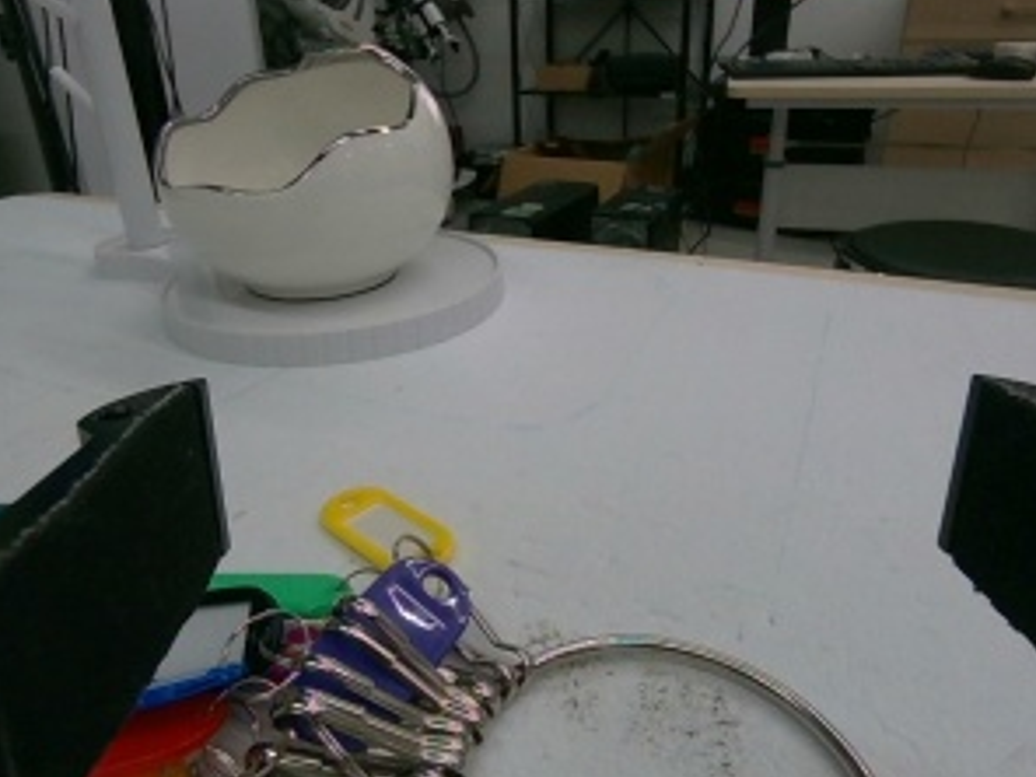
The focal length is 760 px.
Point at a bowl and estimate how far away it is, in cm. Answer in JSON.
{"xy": [306, 173], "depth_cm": 29.7}
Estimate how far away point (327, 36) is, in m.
2.607
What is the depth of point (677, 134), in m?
2.650
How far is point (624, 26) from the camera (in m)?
3.206
